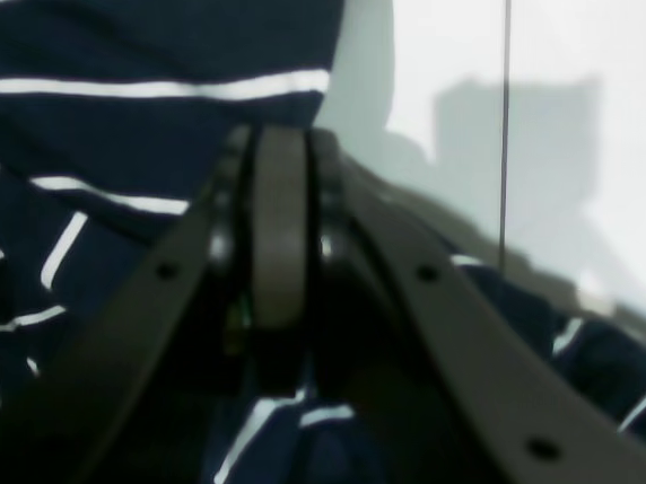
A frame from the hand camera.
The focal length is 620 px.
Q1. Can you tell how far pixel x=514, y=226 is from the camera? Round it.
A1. 18 centimetres, roughly.

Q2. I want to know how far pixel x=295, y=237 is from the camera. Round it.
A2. 9 centimetres or so.

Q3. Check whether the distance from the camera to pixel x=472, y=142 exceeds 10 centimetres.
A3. yes

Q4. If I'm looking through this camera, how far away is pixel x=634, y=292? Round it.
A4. Close to 18 centimetres.

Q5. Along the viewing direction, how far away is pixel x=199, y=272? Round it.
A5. Roughly 8 centimetres.

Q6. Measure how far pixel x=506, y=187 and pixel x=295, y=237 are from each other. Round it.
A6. Straight line: 10 centimetres.

